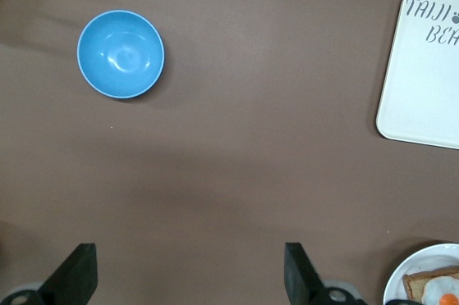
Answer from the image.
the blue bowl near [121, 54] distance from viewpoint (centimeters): 53
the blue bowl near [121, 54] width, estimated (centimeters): 14
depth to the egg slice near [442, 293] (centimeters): 58
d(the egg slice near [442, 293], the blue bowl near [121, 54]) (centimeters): 72
